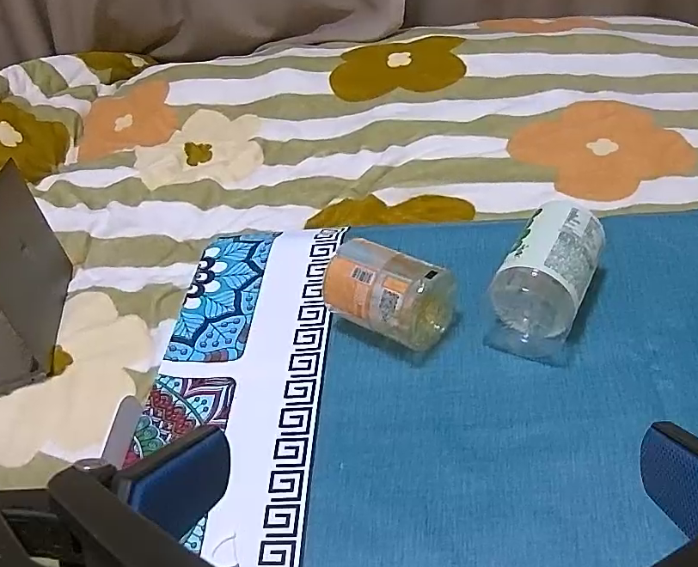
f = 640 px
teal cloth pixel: 474,444
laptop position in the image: No laptop in view.
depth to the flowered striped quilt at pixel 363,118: 1.053 metres.
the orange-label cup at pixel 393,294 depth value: 0.413 metres.
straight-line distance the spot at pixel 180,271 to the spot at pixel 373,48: 0.640 metres.
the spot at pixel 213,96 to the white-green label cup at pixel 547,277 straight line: 0.937 metres.
